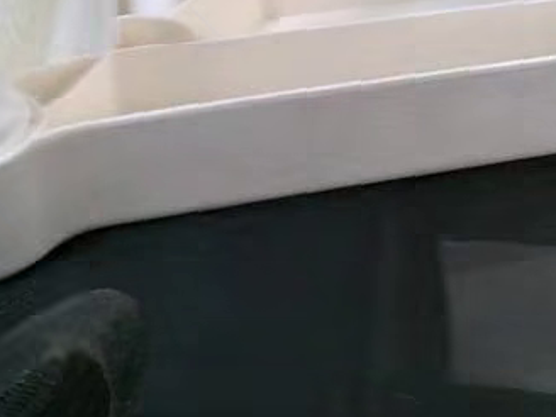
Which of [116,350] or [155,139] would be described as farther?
[155,139]

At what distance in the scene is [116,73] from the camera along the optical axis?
8.89 inches

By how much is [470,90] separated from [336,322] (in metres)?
0.081

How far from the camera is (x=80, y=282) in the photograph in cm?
19.1

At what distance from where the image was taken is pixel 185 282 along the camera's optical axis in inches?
7.59

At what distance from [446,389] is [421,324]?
0.021 m

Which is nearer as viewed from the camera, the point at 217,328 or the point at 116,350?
the point at 116,350

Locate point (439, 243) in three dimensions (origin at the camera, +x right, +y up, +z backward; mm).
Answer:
(49, -10, -204)

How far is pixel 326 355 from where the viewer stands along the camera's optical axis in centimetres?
17.6

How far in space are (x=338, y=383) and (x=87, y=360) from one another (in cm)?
10.4

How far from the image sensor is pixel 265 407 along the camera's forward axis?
16.5cm

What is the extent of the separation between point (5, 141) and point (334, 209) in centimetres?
9.7

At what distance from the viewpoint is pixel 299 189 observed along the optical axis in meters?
0.217

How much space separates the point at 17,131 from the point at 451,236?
0.421 feet

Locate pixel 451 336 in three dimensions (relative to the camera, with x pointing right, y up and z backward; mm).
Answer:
(46, -34, -179)

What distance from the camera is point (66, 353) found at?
2.90 inches

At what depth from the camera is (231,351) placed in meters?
0.177

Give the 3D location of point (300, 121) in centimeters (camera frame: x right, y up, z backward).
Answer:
(0.7, 2.5, -20.1)

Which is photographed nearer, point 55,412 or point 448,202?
point 55,412

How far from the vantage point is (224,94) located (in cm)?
23.6

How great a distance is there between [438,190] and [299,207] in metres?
0.046
